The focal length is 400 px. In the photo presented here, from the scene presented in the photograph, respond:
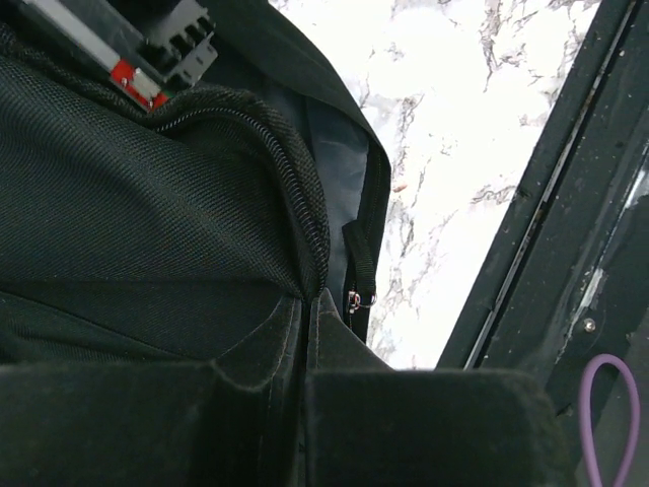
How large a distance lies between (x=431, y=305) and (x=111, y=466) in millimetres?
314

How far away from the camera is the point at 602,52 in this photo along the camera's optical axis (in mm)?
336

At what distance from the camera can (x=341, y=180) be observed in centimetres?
28.1

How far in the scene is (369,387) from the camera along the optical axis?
0.03 meters

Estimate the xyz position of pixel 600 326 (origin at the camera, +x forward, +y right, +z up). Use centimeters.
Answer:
(34.4, 24.0, -6.8)

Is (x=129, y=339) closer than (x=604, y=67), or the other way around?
(x=129, y=339)

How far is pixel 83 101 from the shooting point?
0.15 m

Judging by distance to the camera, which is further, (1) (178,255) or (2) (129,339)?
(2) (129,339)

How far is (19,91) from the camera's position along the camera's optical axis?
0.458 ft

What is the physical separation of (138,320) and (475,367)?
0.886 ft

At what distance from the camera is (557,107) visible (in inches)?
13.09

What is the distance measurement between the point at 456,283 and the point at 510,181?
3.81 inches

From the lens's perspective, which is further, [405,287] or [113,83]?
[405,287]

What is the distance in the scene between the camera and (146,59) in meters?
0.14

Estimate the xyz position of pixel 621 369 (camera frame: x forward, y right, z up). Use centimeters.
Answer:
(34.9, 26.1, -10.8)

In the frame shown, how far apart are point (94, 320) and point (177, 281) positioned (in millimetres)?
55

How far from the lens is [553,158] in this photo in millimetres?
337

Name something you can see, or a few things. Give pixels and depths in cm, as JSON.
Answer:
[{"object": "zipper", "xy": [304, 209], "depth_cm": 14.7}]
